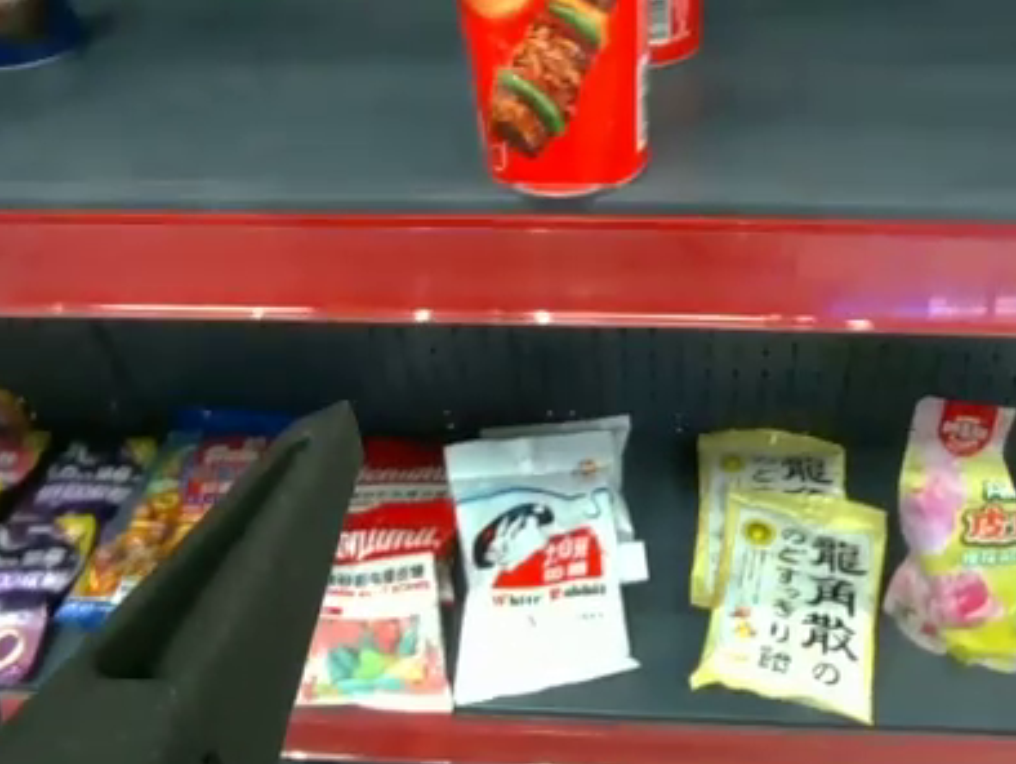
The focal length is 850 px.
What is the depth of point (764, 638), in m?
0.642
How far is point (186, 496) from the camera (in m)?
0.743
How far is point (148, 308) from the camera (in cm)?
33.5
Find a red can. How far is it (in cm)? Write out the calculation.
Pixel: (555, 47)
Edges: (478, 96), (643, 96)
Apparent size = 643 − 478 = 165 px
Real size ≈ 5.9 cm
Distance = focal length × real size / apparent size = 850 × 5.9 / 165 = 30.4 cm
